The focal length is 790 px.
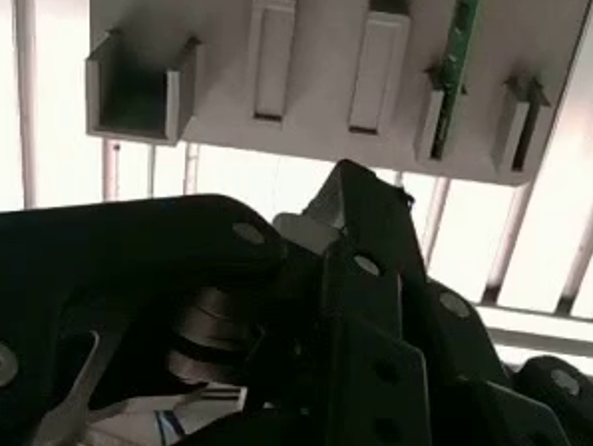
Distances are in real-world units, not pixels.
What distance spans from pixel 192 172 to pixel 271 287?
27.5 centimetres

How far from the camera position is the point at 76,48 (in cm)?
35.7

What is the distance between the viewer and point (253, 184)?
1.264ft

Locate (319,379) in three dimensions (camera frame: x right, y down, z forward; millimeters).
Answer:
(3, 19, 95)

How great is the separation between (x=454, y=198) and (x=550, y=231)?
0.052 meters

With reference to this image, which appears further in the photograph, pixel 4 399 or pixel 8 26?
pixel 8 26

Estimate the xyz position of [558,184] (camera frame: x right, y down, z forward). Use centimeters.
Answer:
(12.5, -1.8, 37.5)

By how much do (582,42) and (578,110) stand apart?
32 millimetres

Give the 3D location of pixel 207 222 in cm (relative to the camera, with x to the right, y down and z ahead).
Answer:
(-1.3, 0.0, 11.5)

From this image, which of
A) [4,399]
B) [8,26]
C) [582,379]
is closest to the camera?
[4,399]

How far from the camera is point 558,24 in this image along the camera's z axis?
1.095ft

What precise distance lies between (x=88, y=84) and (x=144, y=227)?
228 mm

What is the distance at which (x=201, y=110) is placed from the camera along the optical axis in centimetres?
36.1

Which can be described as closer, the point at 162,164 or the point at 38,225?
the point at 38,225

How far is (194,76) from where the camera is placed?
34.9 centimetres

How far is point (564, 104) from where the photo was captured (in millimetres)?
356

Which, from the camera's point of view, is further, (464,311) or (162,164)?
(162,164)

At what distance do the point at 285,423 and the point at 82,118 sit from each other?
1.017ft

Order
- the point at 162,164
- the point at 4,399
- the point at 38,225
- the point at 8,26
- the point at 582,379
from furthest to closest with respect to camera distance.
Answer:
1. the point at 162,164
2. the point at 8,26
3. the point at 582,379
4. the point at 38,225
5. the point at 4,399

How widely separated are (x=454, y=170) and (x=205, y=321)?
10.70 inches

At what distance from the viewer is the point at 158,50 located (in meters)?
0.349

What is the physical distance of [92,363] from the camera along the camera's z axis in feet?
0.326

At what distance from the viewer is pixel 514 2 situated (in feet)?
1.083
